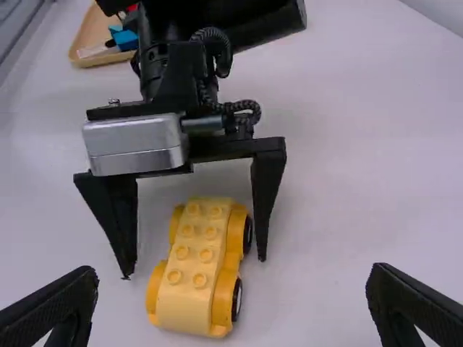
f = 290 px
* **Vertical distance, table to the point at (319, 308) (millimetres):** 0
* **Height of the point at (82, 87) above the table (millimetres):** 0
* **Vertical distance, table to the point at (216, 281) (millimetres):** 37
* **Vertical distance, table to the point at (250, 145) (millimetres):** 79
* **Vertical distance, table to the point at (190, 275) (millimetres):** 40
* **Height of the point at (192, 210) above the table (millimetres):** 43
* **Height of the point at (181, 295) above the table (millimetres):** 39
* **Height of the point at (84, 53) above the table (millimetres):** 16
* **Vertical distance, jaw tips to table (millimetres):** 112
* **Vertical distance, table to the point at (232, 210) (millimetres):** 37
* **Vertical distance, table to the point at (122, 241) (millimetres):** 39
